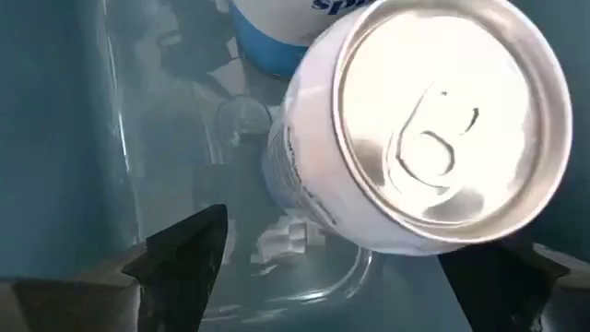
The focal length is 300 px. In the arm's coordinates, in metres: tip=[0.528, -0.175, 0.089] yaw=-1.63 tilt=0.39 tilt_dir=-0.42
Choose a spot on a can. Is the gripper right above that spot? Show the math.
Can: at (417, 156)
Where the gripper would land: (328, 218)
Error right in the picture ≈ 0.007 m
Error up in the picture ≈ 0.019 m
Picture right, in the arm's axes = (cos(yaw), sin(yaw)) = (cos(-1.63), sin(-1.63)) = (-0.059, -0.998)
Picture up, in the arm's axes = (-sin(yaw), cos(yaw)) = (0.998, -0.059)
Move = error right × picture right + error up × picture up = 0.007 × (-0.059, -0.998) + 0.019 × (0.998, -0.059) = (0.019, -0.008) m
Goal = tip + move = (0.528, -0.175) + (0.019, -0.008) = (0.547, -0.183) m
Distance to move = √(0.019² + (-0.008)²) = 0.021 m
Lined up (within 0.02 m)? 0.021 ≥ 0.02, so no
